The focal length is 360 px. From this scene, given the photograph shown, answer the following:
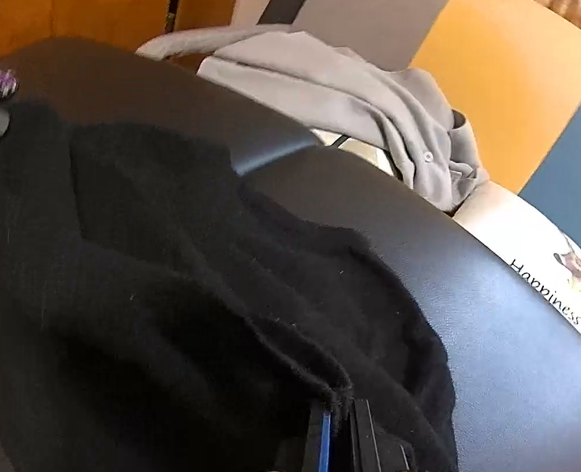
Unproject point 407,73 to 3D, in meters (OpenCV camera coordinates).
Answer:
(0.254, -0.393, 0.749)

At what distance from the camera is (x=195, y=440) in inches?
5.41

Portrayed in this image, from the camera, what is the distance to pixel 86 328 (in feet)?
0.487

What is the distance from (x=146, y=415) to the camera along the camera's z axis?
142mm

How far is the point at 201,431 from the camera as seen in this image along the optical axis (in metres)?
0.138

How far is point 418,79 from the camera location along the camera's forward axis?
0.726m

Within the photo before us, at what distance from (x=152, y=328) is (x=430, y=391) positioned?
158 mm

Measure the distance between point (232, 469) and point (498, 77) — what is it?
881 mm

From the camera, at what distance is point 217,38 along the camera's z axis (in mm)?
784

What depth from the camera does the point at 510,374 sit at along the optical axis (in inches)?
9.28

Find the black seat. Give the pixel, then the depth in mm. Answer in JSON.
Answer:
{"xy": [523, 327], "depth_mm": 277}

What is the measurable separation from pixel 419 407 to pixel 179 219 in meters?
0.189

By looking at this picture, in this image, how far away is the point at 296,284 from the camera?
0.227 metres

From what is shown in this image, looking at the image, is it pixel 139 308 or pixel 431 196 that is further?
pixel 431 196

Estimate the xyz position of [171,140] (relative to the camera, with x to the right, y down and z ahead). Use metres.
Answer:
(-0.109, -0.091, 0.310)

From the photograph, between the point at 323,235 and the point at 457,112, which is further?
the point at 457,112

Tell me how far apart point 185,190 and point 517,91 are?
76.9 centimetres

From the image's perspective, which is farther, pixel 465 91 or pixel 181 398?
pixel 465 91
